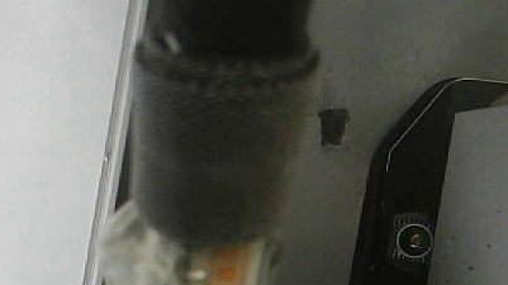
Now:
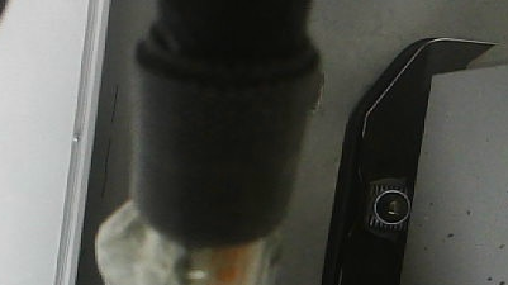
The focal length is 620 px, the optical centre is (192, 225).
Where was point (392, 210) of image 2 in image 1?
[414, 244]
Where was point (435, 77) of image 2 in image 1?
[458, 115]
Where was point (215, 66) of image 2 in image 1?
moved
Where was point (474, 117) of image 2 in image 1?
[494, 152]
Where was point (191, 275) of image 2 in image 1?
moved
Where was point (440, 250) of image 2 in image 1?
[461, 282]
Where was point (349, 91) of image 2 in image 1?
[374, 128]
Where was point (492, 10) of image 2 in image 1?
out of view
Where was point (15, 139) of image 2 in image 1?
[52, 159]
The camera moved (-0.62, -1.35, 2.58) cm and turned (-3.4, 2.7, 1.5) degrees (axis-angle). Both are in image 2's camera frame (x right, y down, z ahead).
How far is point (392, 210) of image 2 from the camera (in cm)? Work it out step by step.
In image 1: (414, 244)
Lens distortion: small
Corrected for the turn = (414, 244) rotated by (3.4, -2.7, -1.5) degrees = (382, 202)
Shift in x = 382 - 392 = -10 px
Pixels from centre = 382 - 192 = 190 px
Depth = (focal length × move right - pixels from centre × move ahead) / shift = (620 × (-0.62) - 190 × 2.58) / (-10) = (-384.4 - 490.2) / (-10) = -874.6 / (-10) = 87.5 cm
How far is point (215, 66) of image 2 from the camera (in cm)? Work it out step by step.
In image 1: it moved, so can't triangulate
Depth by eye ≈ 6.7 cm
